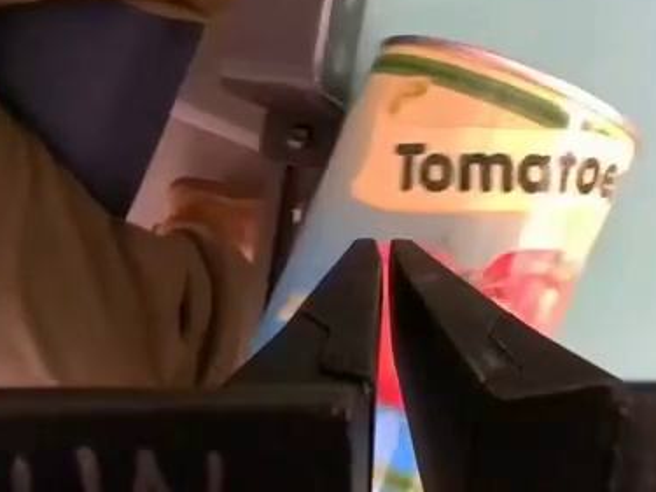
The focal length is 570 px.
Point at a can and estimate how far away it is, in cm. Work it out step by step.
Location: (485, 153)
Opposite edges: (323, 177), (574, 281)
Span in pixels = sqrt((574 - 323)^2 + (281 - 177)^2) = 272 px
Real span: about 6.3 cm
Depth = focal length * real span / span in pixels = 570 * 6.3 / 272 = 13.2 cm
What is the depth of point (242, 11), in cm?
14.6
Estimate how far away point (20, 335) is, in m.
0.260
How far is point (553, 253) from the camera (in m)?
0.126
